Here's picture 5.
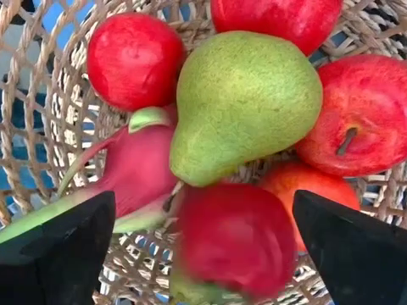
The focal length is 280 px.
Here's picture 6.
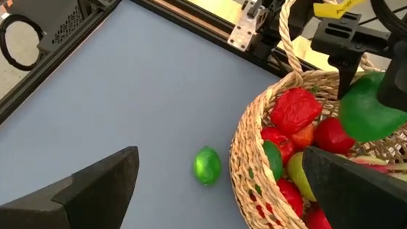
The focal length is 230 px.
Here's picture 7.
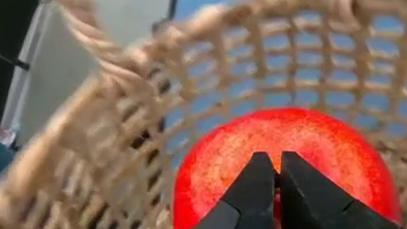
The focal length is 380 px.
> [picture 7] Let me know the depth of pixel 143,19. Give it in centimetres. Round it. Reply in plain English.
The depth of pixel 143,19 is 188 centimeters.
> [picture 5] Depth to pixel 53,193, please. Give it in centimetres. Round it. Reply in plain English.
Pixel 53,193 is at a depth of 23 centimeters.
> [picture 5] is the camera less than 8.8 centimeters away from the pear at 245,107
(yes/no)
no
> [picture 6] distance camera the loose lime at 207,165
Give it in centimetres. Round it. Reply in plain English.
The distance from the camera to the loose lime at 207,165 is 40 centimeters.
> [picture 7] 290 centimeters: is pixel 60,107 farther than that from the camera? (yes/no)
no
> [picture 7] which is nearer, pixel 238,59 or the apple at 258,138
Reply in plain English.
Of pixel 238,59 and the apple at 258,138, the camera is closer to the apple at 258,138.
